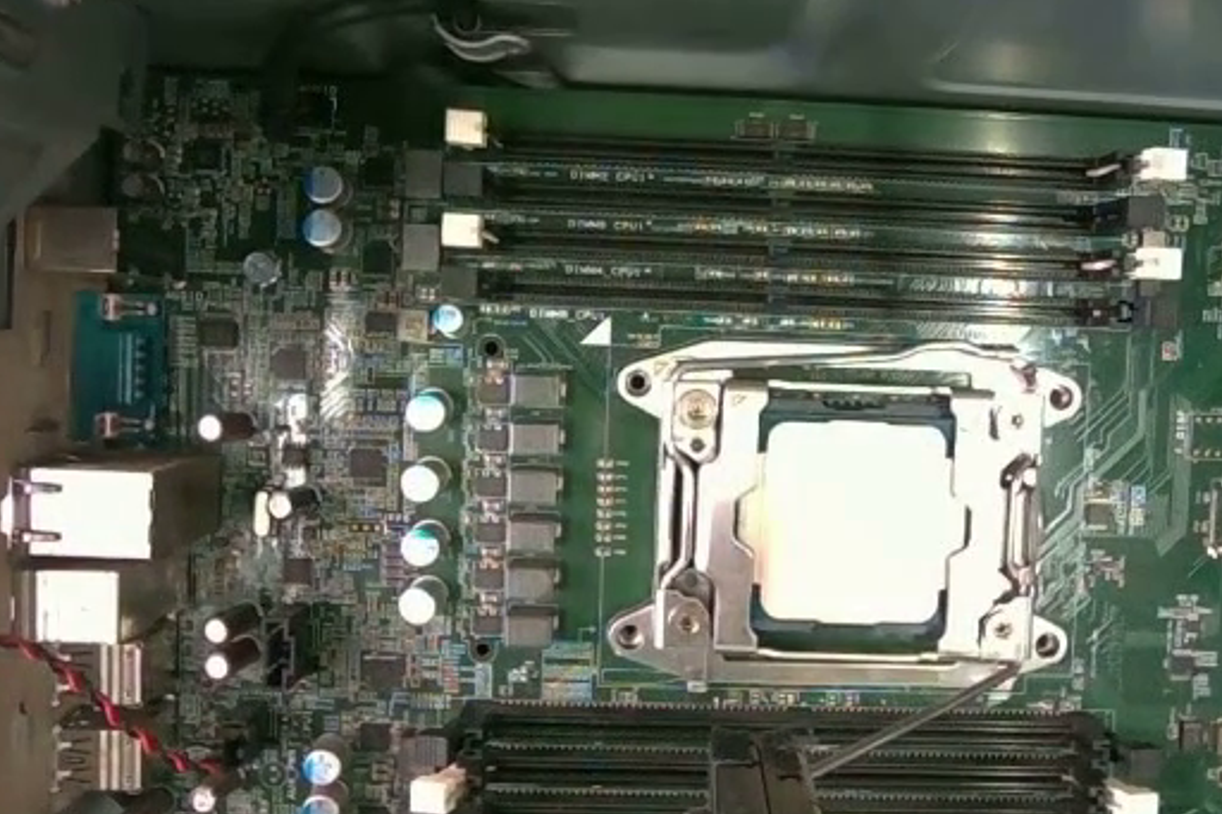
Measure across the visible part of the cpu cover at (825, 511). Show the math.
True span ≈ 8.3 cm
Edges: (654, 513), (1038, 510)
Span in the image = √((1038 - 654)² + (513 - 510)²) = 384 px
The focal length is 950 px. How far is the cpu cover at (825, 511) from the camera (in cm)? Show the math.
Depth = focal length × true span / span in the image = 950 × 8.3 / 384 = 20.5 cm
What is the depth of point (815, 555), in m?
0.201
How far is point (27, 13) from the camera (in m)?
0.132
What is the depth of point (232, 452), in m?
0.203
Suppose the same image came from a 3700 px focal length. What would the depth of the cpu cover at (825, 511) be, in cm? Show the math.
Depth = focal length × true span / span in the image = 3700 × 8.3 / 384 = 80.0 cm
